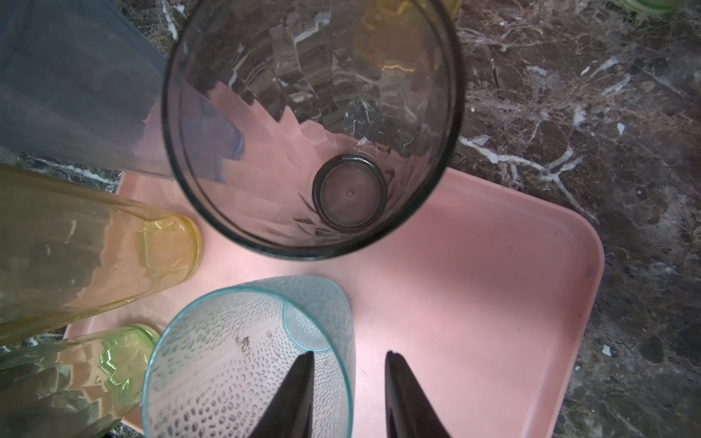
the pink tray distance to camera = 7 in
